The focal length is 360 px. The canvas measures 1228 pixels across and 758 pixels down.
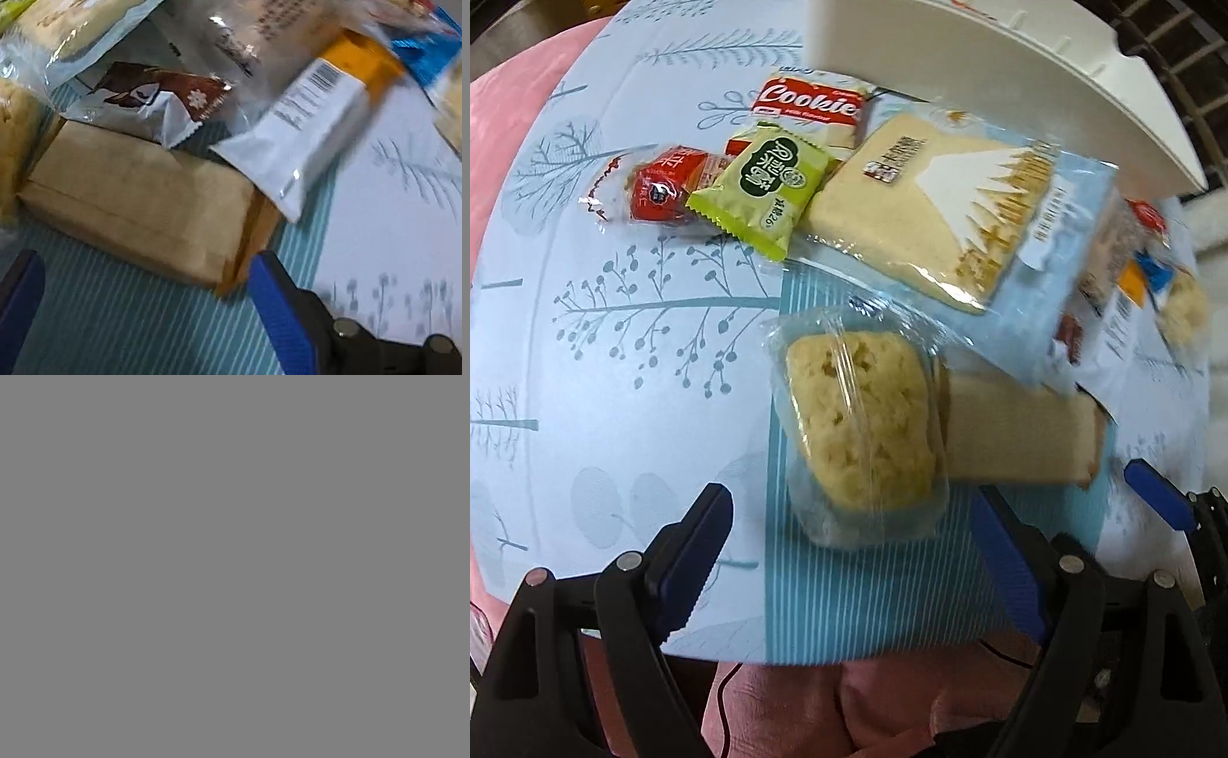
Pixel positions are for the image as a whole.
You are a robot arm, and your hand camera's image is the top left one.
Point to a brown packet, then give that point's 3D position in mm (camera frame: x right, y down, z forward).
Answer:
(163,98), at (-33, -45, 174)

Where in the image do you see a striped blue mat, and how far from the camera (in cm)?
(146, 355), 15.8 cm

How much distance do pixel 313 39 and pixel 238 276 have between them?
13.5cm

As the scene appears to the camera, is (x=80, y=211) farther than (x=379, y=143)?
No

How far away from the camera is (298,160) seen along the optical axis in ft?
0.575

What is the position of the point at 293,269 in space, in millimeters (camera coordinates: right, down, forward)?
(32, 40, 175)

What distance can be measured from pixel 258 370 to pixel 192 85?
14.7 centimetres

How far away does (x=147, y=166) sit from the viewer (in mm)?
175

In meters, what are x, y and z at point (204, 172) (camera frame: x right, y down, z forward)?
(-0.013, -0.007, 0.175)

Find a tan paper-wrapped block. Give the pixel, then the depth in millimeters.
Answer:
(146,197), 170 millimeters

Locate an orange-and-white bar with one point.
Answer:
[322, 115]

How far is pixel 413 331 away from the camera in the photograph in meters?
0.166

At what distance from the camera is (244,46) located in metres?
0.179

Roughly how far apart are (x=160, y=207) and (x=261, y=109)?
0.074 meters

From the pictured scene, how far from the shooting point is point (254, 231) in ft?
0.575

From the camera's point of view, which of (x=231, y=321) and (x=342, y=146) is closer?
(x=231, y=321)

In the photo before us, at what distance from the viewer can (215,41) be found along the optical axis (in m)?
0.180

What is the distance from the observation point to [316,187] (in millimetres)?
189

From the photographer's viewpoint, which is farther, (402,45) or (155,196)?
(402,45)

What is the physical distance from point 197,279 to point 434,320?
0.135m

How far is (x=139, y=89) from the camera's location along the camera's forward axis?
18.0cm
